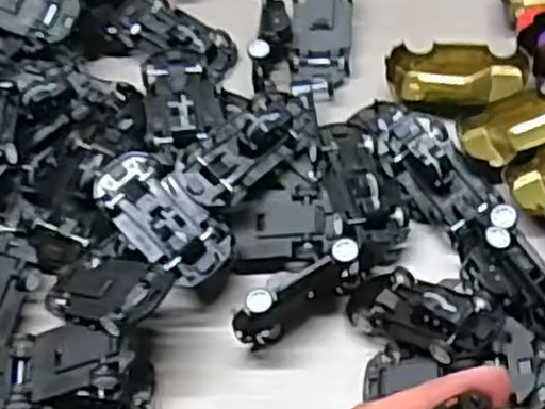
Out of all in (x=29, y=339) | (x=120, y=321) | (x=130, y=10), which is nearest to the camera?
(x=120, y=321)

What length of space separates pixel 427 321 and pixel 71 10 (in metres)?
0.23

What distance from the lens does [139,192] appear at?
0.34 meters

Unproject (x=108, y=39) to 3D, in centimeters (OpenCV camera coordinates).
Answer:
(-8.2, -8.3, 42.2)

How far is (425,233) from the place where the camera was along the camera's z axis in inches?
13.66

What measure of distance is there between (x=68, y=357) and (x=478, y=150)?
0.633 ft

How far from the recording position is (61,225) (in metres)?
0.36

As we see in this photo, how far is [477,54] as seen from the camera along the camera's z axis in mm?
378

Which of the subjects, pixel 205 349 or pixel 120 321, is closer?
pixel 120 321

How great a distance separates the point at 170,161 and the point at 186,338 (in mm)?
74

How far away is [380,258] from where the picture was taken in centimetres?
34.1

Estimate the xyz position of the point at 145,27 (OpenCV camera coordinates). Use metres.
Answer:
(-0.063, -0.088, 0.416)

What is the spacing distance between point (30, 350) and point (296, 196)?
0.405 ft

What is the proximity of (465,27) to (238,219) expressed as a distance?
0.536 feet

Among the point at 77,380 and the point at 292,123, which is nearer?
the point at 77,380

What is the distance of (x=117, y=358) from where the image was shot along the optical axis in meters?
0.31

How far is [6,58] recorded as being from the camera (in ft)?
1.33

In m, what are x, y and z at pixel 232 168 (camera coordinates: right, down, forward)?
(-0.016, -0.015, 0.345)

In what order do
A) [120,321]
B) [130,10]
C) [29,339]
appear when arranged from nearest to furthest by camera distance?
[120,321]
[29,339]
[130,10]

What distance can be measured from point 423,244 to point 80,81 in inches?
6.81

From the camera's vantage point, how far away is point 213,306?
1.146ft

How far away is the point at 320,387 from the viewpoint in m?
0.32
